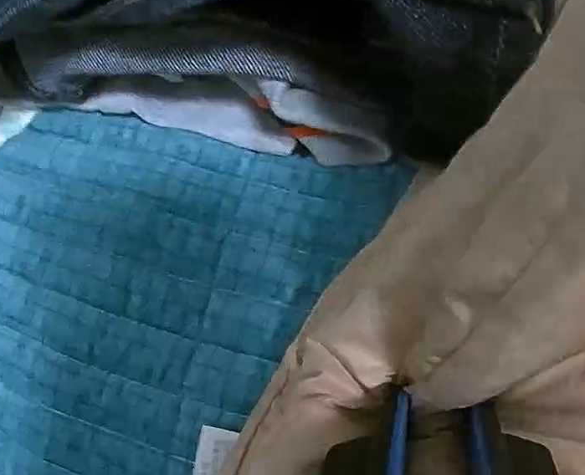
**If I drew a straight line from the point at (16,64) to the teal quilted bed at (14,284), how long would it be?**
roughly 7.9 centimetres

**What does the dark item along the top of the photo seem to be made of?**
It seems to be made of denim.

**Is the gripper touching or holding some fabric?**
Yes, its fingers are pressed into tan fabric.

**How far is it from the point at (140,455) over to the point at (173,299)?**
roughly 5.0 centimetres

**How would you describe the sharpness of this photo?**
Somewhat soft and grainy.

